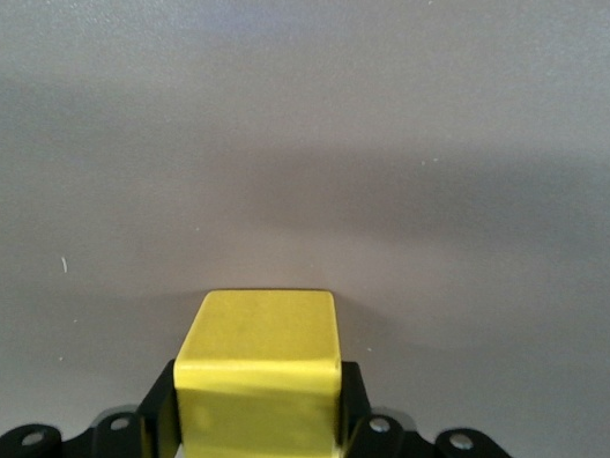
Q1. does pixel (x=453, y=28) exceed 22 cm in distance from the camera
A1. nope

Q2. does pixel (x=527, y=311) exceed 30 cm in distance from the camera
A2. nope

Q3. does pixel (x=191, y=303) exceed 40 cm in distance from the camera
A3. nope

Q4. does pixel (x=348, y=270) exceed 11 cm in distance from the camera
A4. yep

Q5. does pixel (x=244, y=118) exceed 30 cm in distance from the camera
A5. nope

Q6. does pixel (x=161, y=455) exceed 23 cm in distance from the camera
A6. nope

